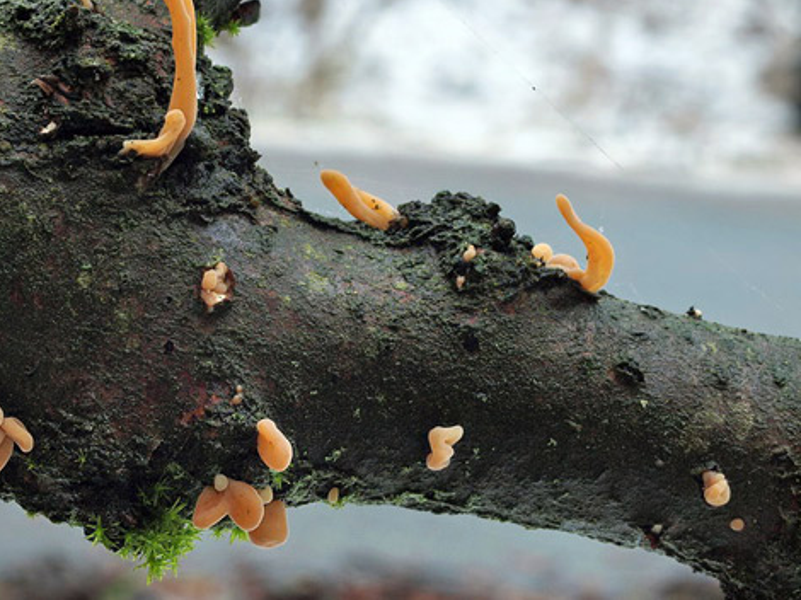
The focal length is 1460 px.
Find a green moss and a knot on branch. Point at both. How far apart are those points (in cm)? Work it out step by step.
Green moss: at (152, 532), depth ≈ 17.5 cm
Knot on branch: at (469, 241), depth ≈ 17.7 cm
Gap across the image ≈ 5.2 cm
Depth gap = 17.7 − 17.5 = 0.2 cm
Total distance = √(gap across the image² + depth gap²) = √(5.2² + 0.2²) = 5.2 cm
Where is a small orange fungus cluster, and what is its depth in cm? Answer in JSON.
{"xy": [181, 51], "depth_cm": 16.3}
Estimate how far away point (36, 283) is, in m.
0.161
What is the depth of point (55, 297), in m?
0.162
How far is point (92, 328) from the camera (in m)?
0.163
